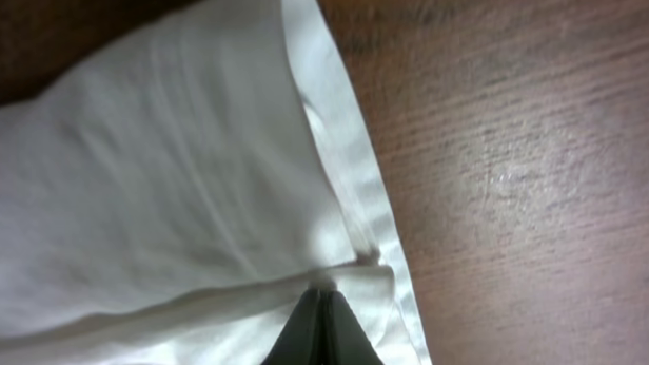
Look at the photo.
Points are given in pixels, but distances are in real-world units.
The Euclidean distance from point (499, 128) to point (250, 113) measures 63 millimetres.
In this image, the depth of point (486, 94) is roughly 83 millimetres.
Point (105, 173) is at a depth of 88 millimetres.
Point (21, 153) has a depth from the camera of 84 millimetres.
Point (56, 210) appears at a camera distance of 92 millimetres.
The image puts point (499, 128) at a depth of 87 millimetres.
The z-distance from the camera to point (542, 23) is 75 millimetres.
